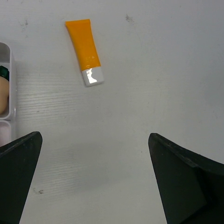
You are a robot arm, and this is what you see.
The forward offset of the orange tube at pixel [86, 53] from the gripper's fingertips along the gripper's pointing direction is 193 mm.
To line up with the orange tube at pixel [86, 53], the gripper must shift left.
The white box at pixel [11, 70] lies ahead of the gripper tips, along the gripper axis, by 98 mm.
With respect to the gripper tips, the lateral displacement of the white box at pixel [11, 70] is 104 mm left.
